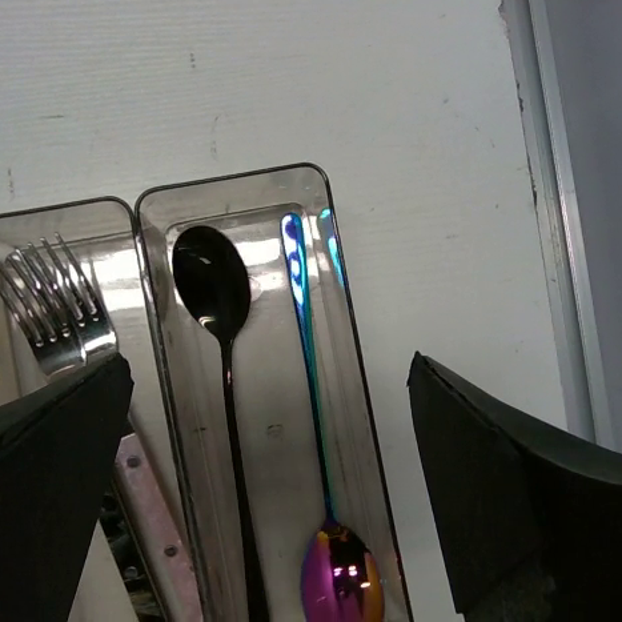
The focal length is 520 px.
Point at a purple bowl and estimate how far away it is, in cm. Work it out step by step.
Location: (341, 577)
Edges: (303, 570), (376, 570)
Span in the image = 376 - 303 = 73 px
True span ~ 3.5 cm
Depth = focal length * true span / span in the image = 520 * 3.5 / 73 = 24.9 cm
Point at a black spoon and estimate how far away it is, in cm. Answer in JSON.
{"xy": [213, 284], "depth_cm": 24.6}
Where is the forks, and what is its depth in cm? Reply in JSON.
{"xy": [56, 309], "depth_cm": 25.4}
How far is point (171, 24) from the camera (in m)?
0.268
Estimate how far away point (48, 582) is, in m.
0.101
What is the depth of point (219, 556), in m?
0.258
